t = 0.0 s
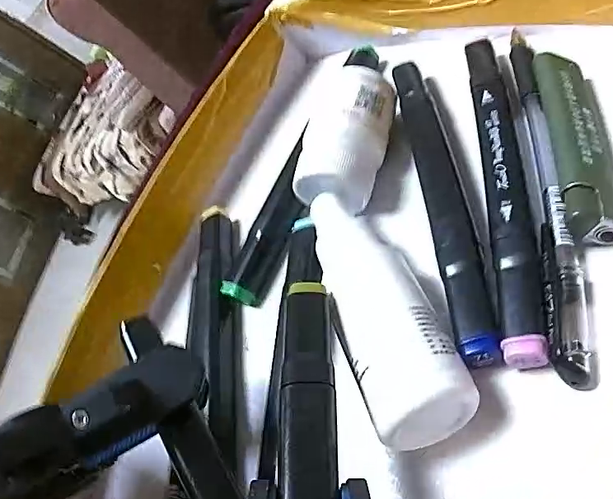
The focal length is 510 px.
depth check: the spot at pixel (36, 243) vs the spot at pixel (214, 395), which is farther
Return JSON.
{"estimate": "spot at pixel (36, 243)"}

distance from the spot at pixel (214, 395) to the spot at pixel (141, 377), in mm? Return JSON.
{"estimate_mm": 51}

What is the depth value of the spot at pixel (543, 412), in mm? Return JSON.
{"estimate_mm": 121}

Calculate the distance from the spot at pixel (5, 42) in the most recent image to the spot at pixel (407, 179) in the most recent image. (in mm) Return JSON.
{"estimate_mm": 3333}

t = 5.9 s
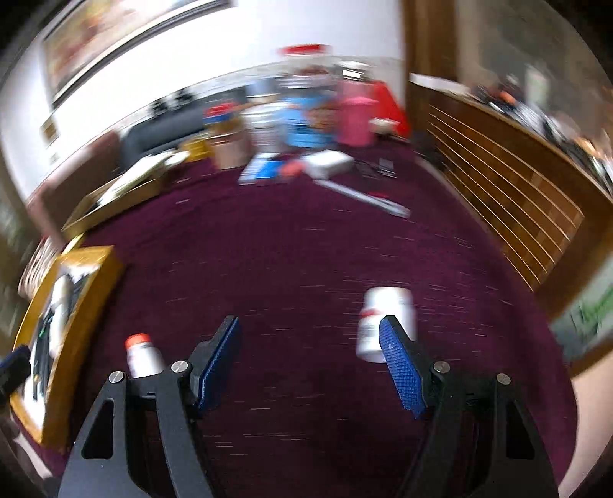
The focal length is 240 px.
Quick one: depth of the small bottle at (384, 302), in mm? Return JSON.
{"estimate_mm": 184}

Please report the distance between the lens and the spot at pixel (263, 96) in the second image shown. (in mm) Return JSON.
{"estimate_mm": 449}

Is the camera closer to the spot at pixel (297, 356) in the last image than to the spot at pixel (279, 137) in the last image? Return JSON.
{"estimate": true}

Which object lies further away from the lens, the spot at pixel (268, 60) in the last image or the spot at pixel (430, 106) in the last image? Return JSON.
{"estimate": "spot at pixel (268, 60) in the last image"}

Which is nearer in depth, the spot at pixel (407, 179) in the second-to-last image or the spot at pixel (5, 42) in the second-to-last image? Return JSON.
{"estimate": "spot at pixel (407, 179) in the second-to-last image"}

